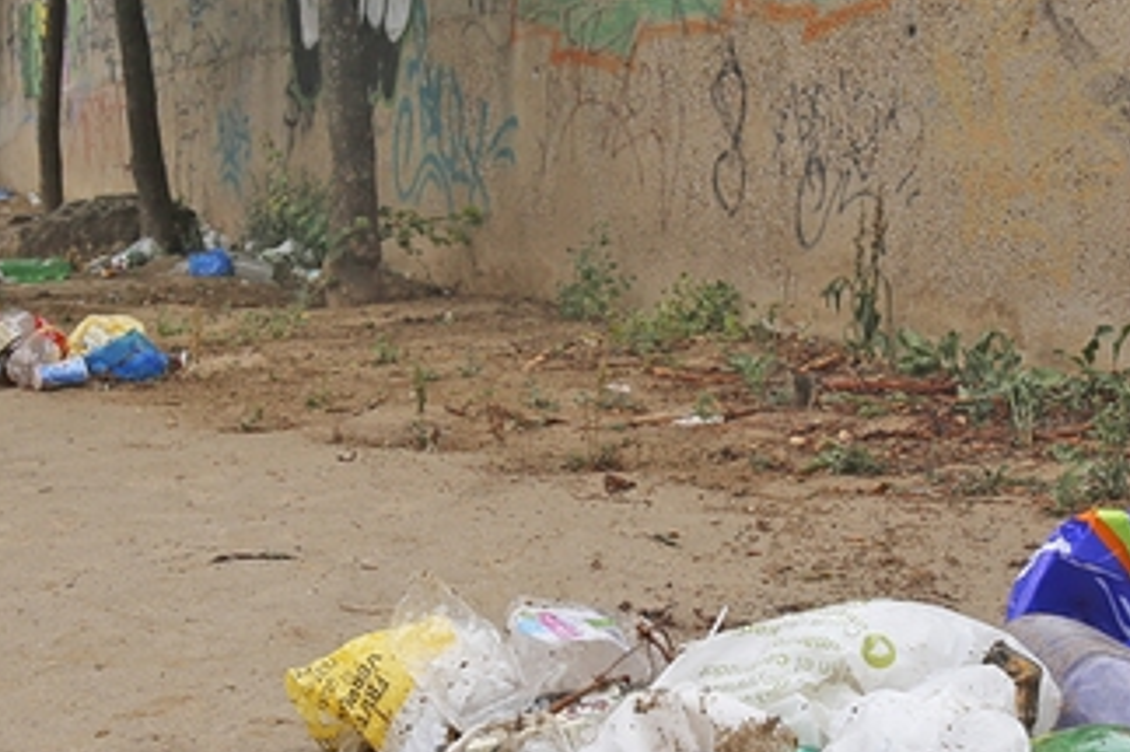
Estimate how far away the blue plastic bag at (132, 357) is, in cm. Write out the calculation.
Edge pixels: (86, 365), (167, 353)
Actual span ≈ 31.0 cm
Apparent span = √((167 - 86)² + (365 - 353)²) = 82 px
Focal length ≈ 1890 px
Depth = focal length × actual span / apparent span = 1890 × 31.0 / 82 = 714.5 cm
